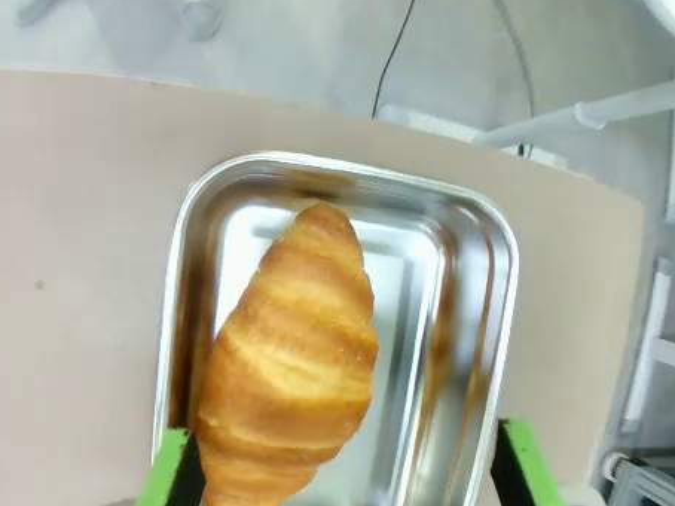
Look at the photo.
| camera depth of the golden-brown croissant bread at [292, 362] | 189 mm |
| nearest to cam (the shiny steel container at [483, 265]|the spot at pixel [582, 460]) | the shiny steel container at [483, 265] |
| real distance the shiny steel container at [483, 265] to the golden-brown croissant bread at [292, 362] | 86 mm |
